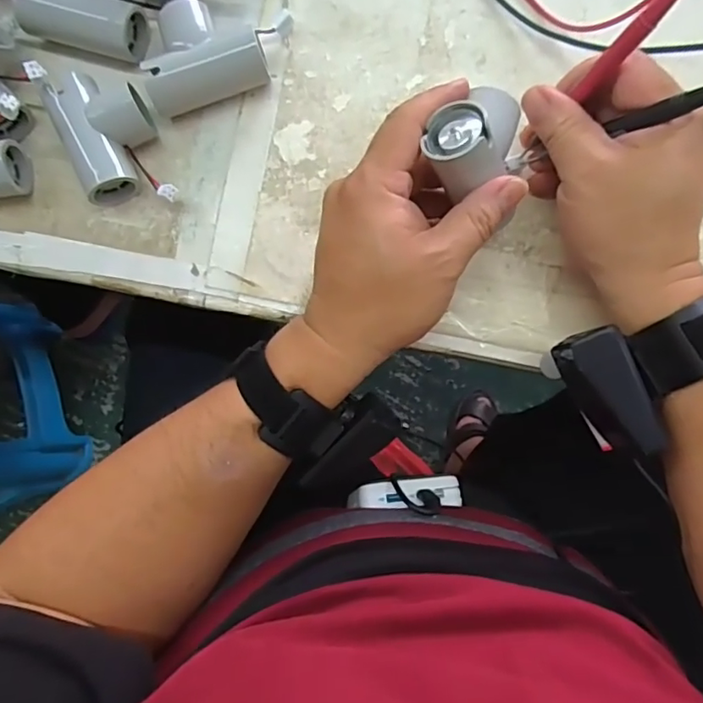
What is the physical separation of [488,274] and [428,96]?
0.116m

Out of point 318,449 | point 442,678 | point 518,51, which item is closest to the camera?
point 442,678

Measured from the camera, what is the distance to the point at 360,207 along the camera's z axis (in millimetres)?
273

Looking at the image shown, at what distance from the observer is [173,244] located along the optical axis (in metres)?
0.359

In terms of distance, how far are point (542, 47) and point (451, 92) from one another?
0.121m

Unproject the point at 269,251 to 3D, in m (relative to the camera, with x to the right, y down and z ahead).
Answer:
(-0.053, -0.064, 0.355)

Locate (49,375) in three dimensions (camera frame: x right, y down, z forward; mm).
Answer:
(-565, 45, 1030)

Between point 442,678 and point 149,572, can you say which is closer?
point 442,678

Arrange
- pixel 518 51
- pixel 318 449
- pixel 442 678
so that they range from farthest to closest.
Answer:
pixel 518 51 → pixel 318 449 → pixel 442 678

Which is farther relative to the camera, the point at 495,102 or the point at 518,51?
the point at 518,51

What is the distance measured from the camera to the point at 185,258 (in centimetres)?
35.9

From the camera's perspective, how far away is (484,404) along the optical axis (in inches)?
38.11

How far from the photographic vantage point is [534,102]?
0.305 metres

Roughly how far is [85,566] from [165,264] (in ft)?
0.606

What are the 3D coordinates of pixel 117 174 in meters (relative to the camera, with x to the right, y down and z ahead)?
(-0.146, -0.110, 0.343)

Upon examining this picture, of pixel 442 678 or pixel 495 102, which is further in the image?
pixel 495 102

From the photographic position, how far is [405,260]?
0.889ft

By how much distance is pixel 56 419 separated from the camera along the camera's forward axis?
1003 millimetres

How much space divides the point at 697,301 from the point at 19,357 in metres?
1.070

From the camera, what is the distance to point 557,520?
77.8 cm

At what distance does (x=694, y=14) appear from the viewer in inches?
14.17

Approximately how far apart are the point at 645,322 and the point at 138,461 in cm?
27.6

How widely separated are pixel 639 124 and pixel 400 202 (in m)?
0.126
